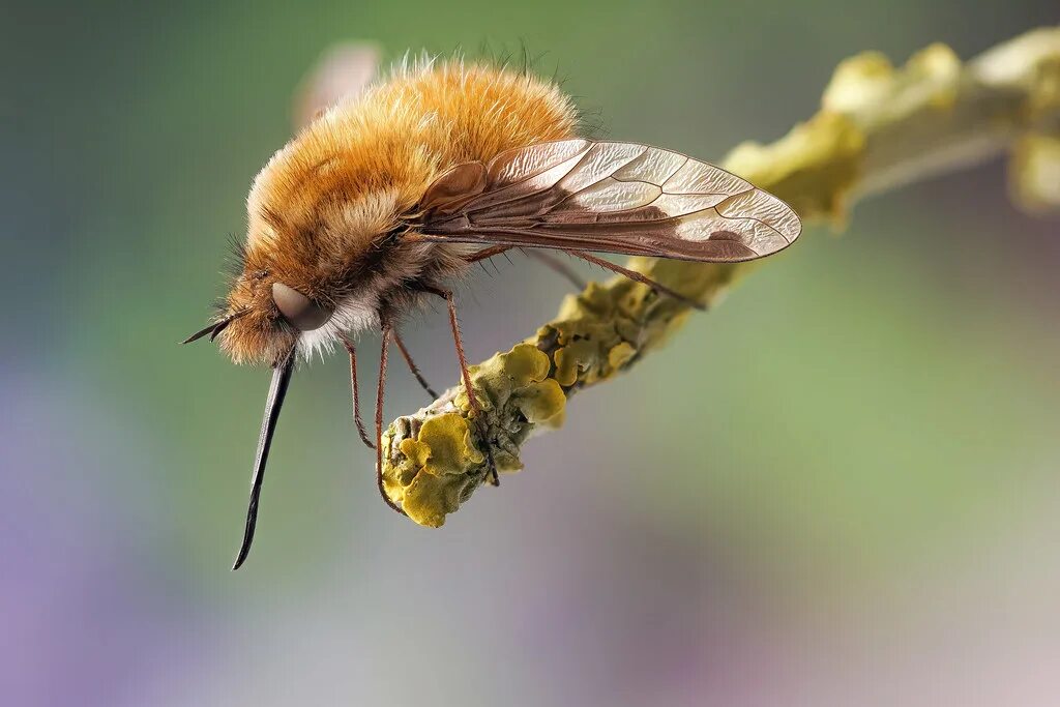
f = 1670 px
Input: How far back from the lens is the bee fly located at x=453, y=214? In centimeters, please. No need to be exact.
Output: 5 cm.
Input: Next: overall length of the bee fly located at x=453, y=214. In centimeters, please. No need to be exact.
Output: 2 cm.
